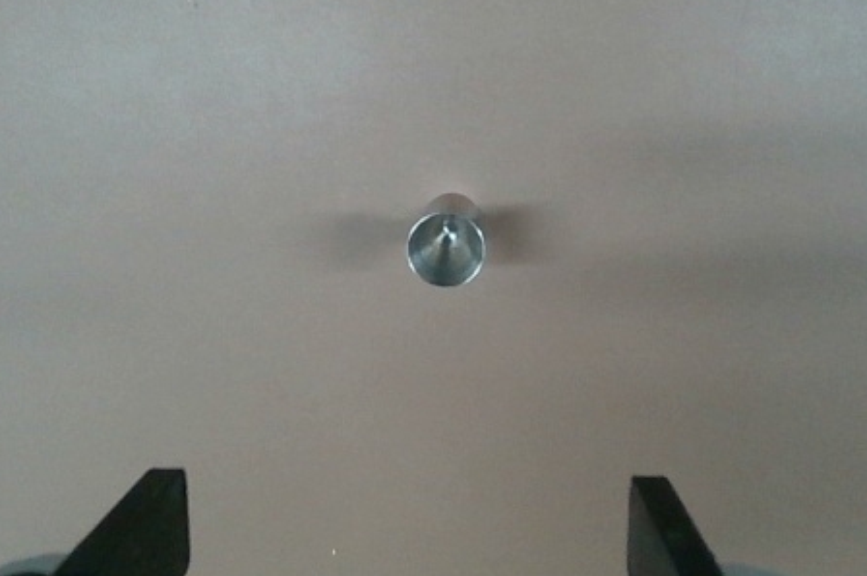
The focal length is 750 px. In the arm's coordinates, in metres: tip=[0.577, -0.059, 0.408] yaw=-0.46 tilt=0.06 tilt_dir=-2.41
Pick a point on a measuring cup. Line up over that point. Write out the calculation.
Measuring cup: pixel (446, 244)
Going straight down, the gripper lands at: (452, 255)
Gap right in the image: about -0.004 m
Gap up in the image: about 0.007 m
Image right, in the arm's axes = (cos(yaw), sin(yaw)) = (cos(-0.46), sin(-0.46)) = (0.896, -0.444)
Image up, in the arm's axes = (-sin(yaw), cos(yaw)) = (0.444, 0.896)
Move = gap right * image right + gap up * image up = -0.004 * (0.896, -0.444) + 0.007 * (0.444, 0.896) = (0.000, 0.008) m
New position = tip + move = (0.577, -0.059) + (0.000, 0.008) = (0.577, -0.051) m
Length of the move = sqrt(0.000^2 + 0.008^2) = 0.008 m
Lined up already (within 0.02 m)? 0.008 < 0.02, so yes
